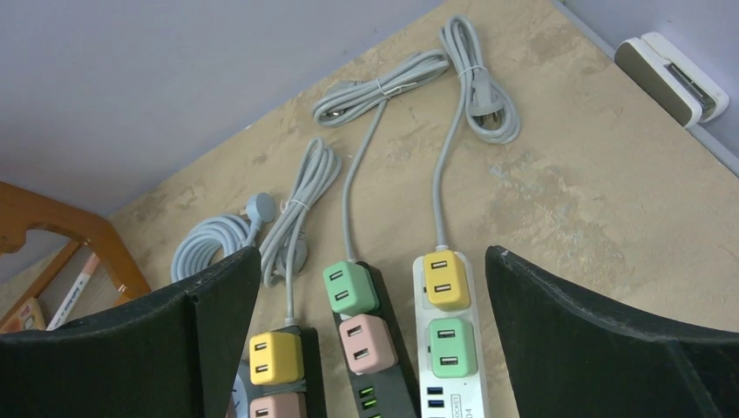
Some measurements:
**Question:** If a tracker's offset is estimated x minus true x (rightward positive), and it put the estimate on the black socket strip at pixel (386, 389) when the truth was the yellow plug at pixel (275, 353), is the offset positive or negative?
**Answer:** positive

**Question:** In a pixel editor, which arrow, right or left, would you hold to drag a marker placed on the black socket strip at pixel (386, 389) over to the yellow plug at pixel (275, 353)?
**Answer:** left

